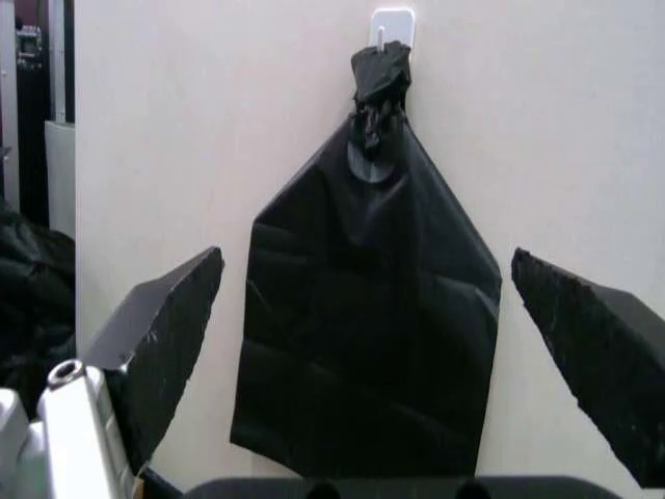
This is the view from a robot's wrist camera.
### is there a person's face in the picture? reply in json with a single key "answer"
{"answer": "no"}

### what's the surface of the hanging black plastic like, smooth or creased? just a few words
creased, with fold lines

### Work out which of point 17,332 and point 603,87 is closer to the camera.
Point 603,87 is the nearer one.

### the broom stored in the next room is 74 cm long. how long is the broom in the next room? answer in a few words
74 cm

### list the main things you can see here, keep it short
black plastic bag, white hook, pale wall, black gripper fingers

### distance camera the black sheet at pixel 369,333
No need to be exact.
39 cm from the camera.

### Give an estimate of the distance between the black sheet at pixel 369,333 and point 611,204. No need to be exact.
Around 25 cm, point to point.

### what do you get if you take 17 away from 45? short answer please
28

